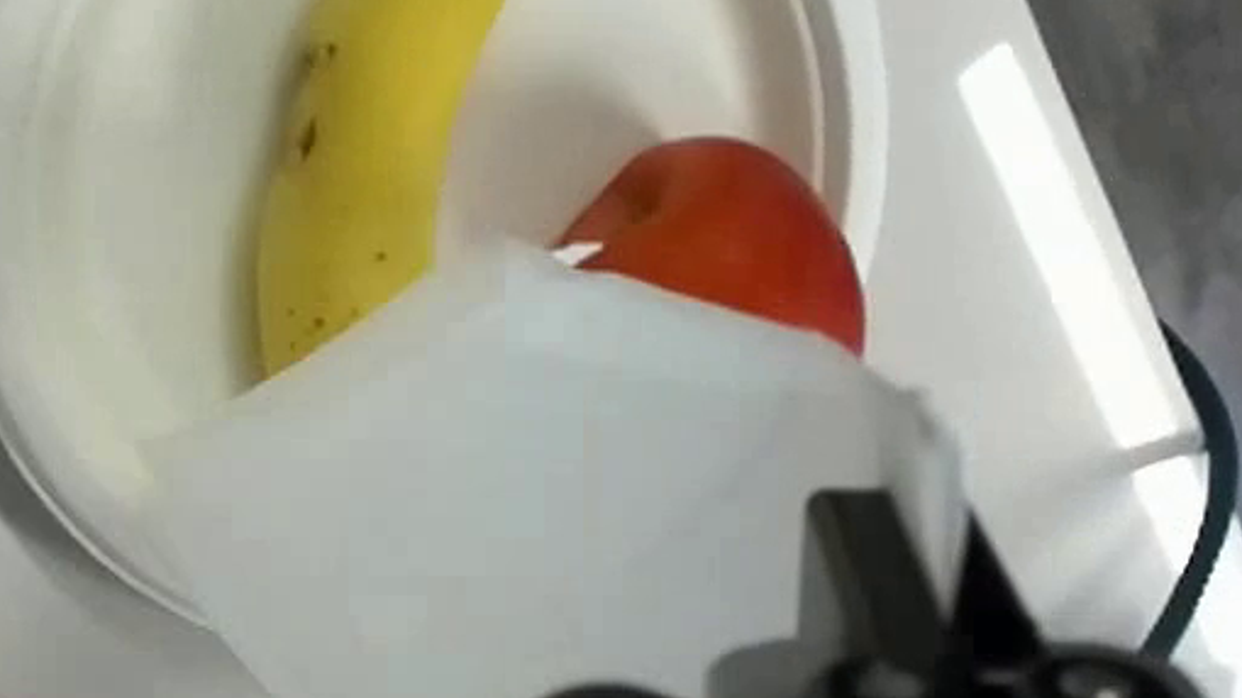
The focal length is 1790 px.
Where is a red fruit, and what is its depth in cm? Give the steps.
Position in the image: (728, 233)
Edge pixels: (604, 186), (851, 263)
Size in the image = √((851 - 604)² + (263 - 186)²) = 259 px
Real size ≈ 5.9 cm
Distance = focal length · real size / size in the image = 1790 · 5.9 / 259 = 40.8 cm
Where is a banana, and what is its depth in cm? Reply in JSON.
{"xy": [396, 84], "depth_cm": 37.5}
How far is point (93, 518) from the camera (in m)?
0.395
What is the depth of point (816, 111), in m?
0.441
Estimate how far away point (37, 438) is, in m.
0.383
